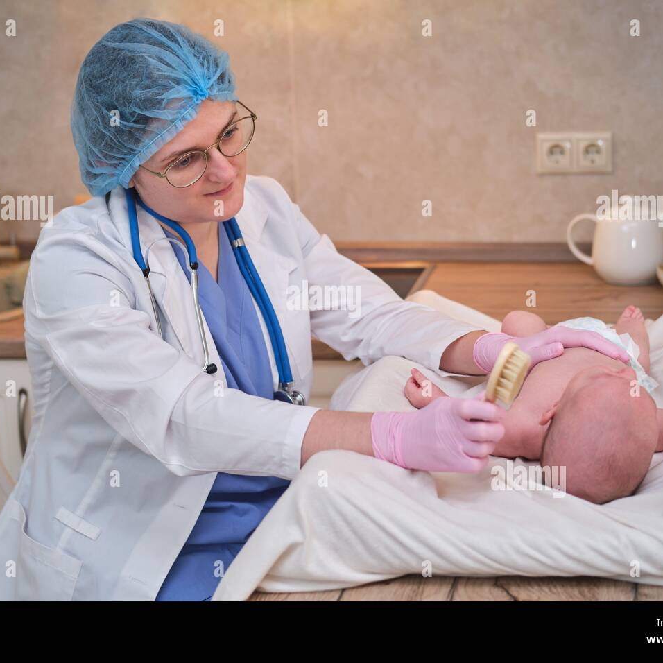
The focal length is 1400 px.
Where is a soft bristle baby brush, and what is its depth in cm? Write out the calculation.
Pixel: (507, 375)
Edge pixels: (498, 403), (518, 347)
Size in the image = √((518 - 498)² + (403 - 347)²) = 59 px
Real size ≈ 5.8 cm
Depth = focal length · real size / size in the image = 1400 · 5.8 / 59 = 137.6 cm
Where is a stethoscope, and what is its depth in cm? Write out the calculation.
Pixel: (247, 277)
Edge pixels: (126, 191), (303, 403)
Size in the image = √((303 - 126)² + (403 - 191)²) = 276 px
Real size ≈ 36.3 cm
Depth = focal length · real size / size in the image = 1400 · 36.3 / 276 = 184.1 cm
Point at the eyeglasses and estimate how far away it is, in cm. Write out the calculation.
Pixel: (200, 159)
Edge pixels: (167, 180), (257, 116)
Size in the image = √((257 - 167)² + (180 - 116)²) = 110 px
Real size ≈ 13.4 cm
Depth = focal length · real size / size in the image = 1400 · 13.4 / 110 = 170.5 cm
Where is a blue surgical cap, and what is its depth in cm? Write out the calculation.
Pixel: (141, 96)
Edge pixels: (80, 173), (197, 35)
Size in the image = √((197 - 80)² + (173 - 35)²) = 181 px
Real size ≈ 22.0 cm
Depth = focal length · real size / size in the image = 1400 · 22.0 / 181 = 170.2 cm
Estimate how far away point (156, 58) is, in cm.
168.3
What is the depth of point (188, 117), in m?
1.694
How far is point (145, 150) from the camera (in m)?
1.698
